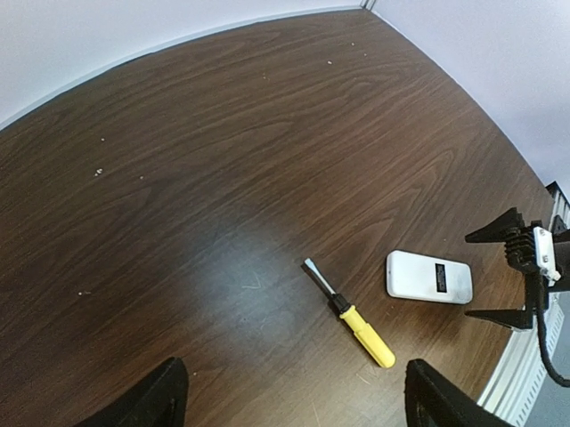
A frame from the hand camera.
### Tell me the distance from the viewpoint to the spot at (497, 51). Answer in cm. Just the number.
51.1

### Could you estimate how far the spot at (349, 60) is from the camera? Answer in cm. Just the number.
50.4

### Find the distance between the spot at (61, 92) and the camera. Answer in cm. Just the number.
32.6

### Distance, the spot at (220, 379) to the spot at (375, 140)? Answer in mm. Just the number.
376

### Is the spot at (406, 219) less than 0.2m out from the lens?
Nope

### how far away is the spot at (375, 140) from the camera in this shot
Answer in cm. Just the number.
42.7

